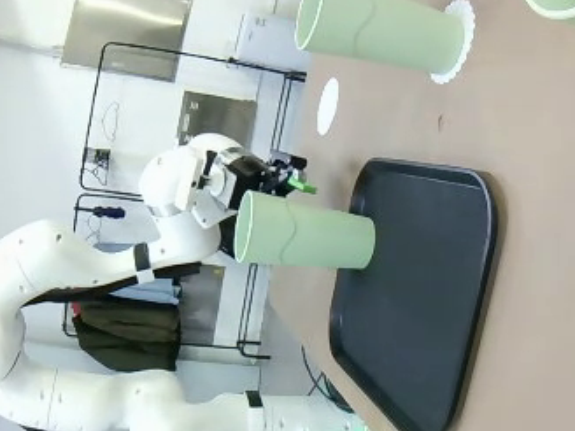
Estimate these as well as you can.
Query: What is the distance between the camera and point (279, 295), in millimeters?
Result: 1153
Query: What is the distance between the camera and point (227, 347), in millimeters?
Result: 4484
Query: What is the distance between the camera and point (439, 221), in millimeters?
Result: 616
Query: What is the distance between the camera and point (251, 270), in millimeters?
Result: 4521
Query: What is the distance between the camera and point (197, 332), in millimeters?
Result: 4465
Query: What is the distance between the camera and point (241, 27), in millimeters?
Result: 4322
